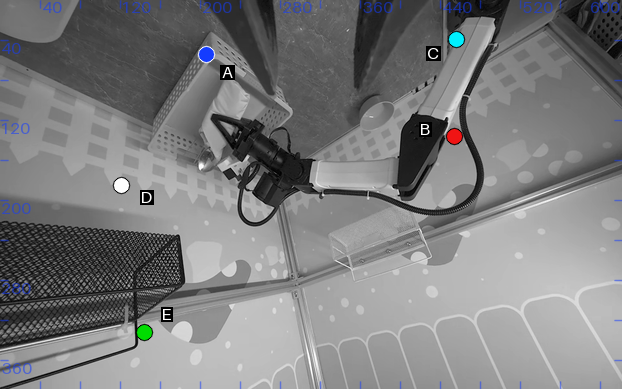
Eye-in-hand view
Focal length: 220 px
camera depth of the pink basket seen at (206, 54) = 39 centimetres
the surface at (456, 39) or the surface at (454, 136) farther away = the surface at (454, 136)
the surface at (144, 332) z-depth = 42 centimetres
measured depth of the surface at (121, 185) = 49 centimetres
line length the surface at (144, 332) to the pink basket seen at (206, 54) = 51 centimetres
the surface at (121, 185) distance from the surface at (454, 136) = 91 centimetres
